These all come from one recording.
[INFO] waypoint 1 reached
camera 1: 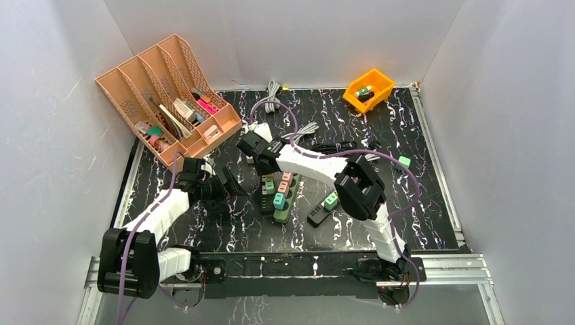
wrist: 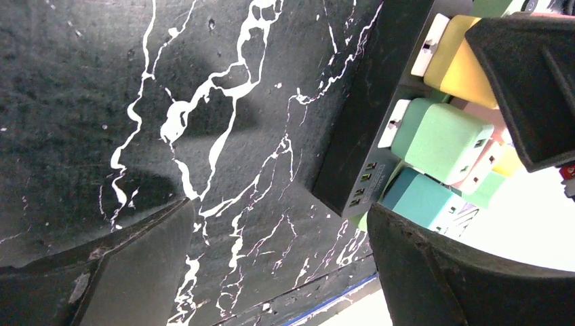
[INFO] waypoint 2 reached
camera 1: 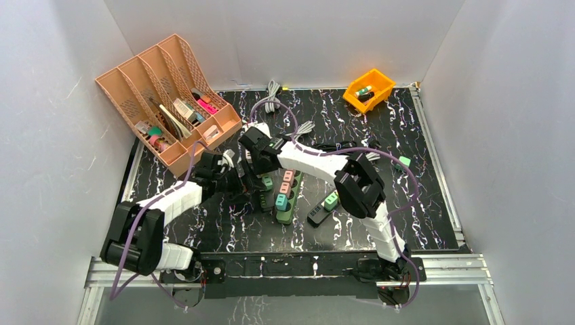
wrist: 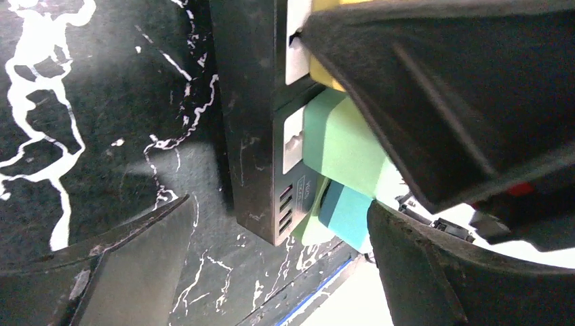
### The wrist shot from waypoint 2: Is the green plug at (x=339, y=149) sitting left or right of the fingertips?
right

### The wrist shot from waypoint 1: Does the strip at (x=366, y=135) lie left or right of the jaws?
right

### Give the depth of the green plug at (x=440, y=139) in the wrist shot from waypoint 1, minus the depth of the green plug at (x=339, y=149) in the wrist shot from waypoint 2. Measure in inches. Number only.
1.5

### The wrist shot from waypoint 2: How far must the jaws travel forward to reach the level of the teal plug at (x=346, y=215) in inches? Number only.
0.9

